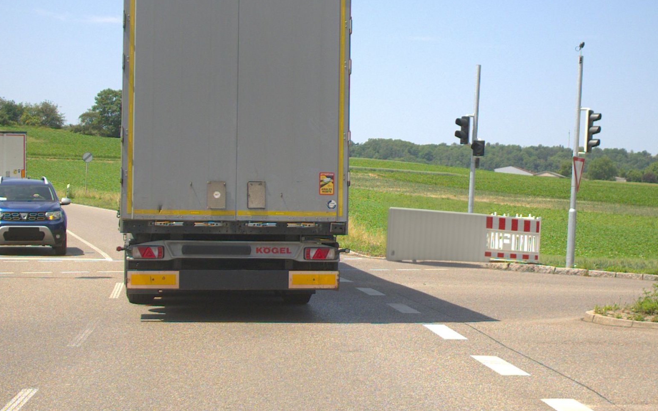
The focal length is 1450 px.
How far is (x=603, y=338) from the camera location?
15.6 metres

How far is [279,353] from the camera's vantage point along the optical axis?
45.1 feet

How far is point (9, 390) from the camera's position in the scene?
36.0ft

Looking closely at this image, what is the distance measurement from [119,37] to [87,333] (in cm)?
313

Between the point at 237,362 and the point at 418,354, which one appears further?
the point at 418,354

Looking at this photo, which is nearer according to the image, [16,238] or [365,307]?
[365,307]

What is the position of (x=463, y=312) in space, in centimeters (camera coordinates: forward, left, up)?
(1867, -173, -137)

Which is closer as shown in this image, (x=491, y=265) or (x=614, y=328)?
(x=614, y=328)

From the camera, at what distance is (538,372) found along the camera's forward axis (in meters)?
12.6

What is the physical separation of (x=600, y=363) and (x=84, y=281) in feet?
38.8

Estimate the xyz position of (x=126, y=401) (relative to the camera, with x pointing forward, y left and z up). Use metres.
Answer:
(10.58, 1.48, -1.41)

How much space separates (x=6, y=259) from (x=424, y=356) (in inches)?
669

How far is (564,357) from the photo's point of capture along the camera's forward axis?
13814 millimetres

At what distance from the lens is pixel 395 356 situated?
13673 mm

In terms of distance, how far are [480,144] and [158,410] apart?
21509 mm

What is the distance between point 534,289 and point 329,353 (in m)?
10.8

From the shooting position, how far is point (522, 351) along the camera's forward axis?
14287mm

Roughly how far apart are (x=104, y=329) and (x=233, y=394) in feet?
16.6

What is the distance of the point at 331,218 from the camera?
15.7 meters

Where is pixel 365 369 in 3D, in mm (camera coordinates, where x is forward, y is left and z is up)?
(12450, -317, -1397)

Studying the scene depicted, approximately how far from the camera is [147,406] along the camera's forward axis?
33.6 feet

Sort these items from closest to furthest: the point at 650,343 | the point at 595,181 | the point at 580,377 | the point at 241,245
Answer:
1. the point at 580,377
2. the point at 650,343
3. the point at 241,245
4. the point at 595,181

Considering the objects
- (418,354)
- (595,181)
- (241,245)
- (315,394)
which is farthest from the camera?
(595,181)
